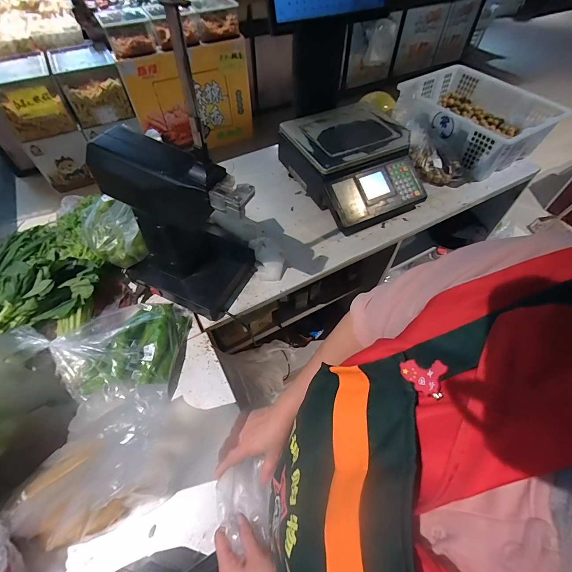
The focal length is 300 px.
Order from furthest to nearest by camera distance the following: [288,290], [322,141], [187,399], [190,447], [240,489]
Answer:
[322,141], [288,290], [187,399], [190,447], [240,489]

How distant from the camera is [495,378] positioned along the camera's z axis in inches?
6.99

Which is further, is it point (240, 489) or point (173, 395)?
point (173, 395)

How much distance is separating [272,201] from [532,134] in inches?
31.50

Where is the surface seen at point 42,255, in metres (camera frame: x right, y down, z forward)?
(-0.638, -0.080, 0.799)

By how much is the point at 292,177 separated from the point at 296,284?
44.0 cm

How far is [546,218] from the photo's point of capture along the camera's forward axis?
5.862ft

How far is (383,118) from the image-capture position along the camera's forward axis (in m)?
0.987

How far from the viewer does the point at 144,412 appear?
362 millimetres

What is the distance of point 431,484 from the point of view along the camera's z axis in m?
0.191

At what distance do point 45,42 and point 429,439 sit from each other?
258.1cm

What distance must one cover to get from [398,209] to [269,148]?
52.8 centimetres

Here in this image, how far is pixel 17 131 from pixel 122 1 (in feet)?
3.195

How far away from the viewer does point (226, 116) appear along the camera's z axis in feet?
7.566

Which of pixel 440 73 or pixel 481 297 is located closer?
pixel 481 297

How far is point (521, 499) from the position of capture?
167 millimetres

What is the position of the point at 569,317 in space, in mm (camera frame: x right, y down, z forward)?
(156, 18, 168)

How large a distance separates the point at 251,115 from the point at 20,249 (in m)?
2.170

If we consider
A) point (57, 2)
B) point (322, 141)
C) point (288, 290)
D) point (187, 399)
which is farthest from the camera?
point (57, 2)

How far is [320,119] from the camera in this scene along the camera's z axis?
97.6cm

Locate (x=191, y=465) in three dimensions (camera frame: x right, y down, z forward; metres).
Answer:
(-0.175, 0.332, 0.562)

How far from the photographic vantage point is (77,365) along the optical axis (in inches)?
23.79

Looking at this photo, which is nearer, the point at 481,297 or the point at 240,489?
the point at 481,297
